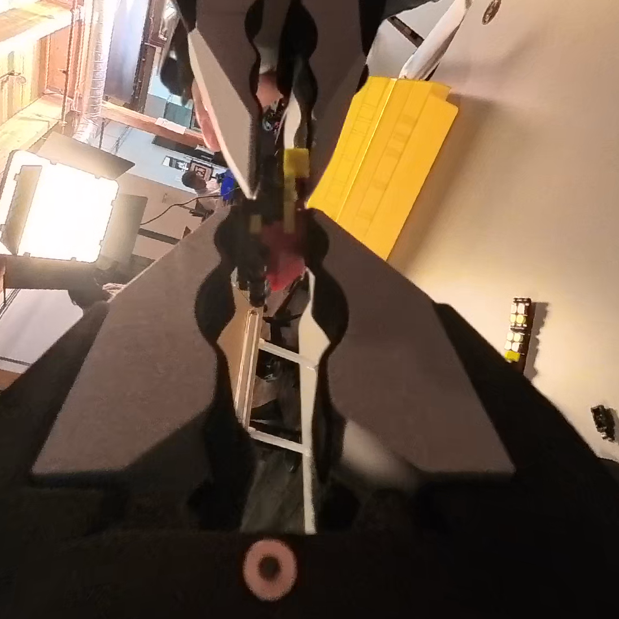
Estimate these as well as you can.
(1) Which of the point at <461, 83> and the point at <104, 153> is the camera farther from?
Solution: the point at <104, 153>
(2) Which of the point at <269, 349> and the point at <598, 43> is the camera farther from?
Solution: the point at <269, 349>
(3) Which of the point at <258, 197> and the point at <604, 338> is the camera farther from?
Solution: the point at <604, 338>
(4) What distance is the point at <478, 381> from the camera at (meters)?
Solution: approx. 0.082m
